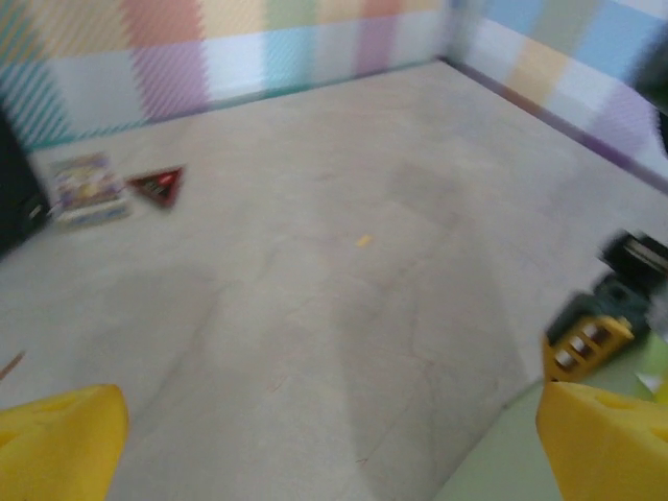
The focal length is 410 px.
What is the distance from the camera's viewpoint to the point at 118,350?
307 millimetres

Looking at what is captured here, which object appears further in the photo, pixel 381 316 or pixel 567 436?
pixel 381 316

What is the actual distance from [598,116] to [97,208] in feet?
2.437

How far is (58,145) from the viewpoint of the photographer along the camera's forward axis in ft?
1.576

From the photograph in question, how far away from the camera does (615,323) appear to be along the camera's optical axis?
20.3 centimetres

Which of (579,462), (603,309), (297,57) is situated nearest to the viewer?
(579,462)

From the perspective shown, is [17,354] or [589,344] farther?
[17,354]

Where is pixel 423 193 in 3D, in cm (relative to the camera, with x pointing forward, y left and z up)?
(48.8, -11.3, 6.9)

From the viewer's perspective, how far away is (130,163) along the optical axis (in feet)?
1.482

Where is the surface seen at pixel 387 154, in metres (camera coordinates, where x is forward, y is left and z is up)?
(0.533, -0.078, 0.126)

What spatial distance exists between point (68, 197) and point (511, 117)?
629 mm

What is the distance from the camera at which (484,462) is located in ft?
0.866

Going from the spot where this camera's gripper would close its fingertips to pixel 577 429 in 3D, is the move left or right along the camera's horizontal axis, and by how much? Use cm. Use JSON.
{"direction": "right", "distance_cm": 4.9}

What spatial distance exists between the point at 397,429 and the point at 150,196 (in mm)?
320

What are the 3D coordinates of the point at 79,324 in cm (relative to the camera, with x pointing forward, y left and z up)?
(31.6, 19.3, -5.6)

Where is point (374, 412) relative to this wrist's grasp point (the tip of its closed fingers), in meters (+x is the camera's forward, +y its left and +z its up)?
(0.209, -0.033, -0.084)

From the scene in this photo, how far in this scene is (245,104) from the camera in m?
0.574

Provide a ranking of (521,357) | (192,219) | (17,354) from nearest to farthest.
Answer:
1. (17,354)
2. (521,357)
3. (192,219)

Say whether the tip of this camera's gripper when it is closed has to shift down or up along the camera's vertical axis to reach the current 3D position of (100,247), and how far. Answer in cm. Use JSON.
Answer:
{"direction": "up", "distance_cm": 3.9}

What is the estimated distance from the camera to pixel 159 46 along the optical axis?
48.1 cm

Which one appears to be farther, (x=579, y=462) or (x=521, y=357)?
(x=521, y=357)

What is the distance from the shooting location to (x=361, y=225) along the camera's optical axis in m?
0.436

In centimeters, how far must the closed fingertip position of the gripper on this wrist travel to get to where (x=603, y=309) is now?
18.1

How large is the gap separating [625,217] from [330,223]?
15.12 inches

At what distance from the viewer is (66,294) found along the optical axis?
332 mm

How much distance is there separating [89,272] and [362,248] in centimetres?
24.9

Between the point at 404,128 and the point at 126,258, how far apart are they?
405 millimetres
